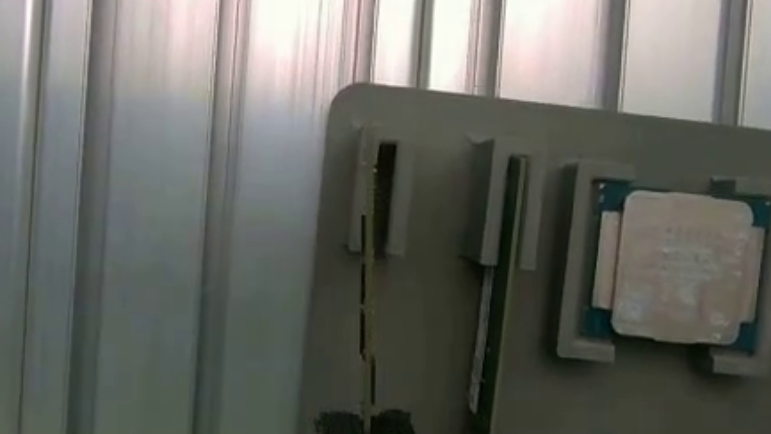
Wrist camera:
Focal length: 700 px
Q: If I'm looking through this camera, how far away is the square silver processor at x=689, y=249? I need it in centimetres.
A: Looks like 20.4 cm.
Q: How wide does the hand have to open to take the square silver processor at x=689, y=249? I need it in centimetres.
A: 4.8 cm wide.
